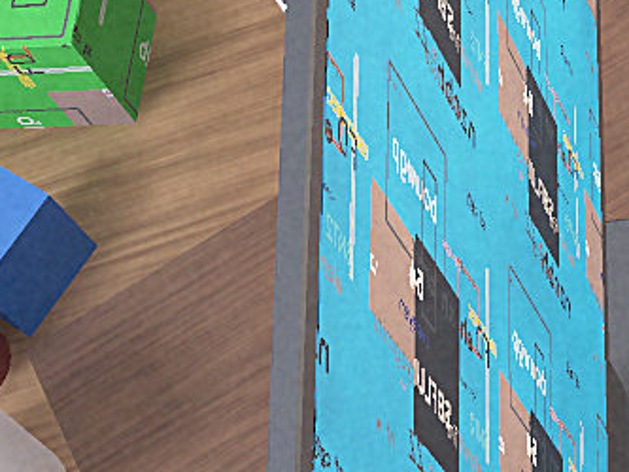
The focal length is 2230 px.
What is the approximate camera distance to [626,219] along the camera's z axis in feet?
3.208

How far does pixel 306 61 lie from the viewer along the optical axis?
54.3 centimetres

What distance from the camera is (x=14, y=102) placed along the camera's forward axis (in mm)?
1099

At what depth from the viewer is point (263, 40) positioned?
1098 mm

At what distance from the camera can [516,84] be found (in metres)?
0.759

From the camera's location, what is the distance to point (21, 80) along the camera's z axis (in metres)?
1.076

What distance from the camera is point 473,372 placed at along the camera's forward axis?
65.4 cm
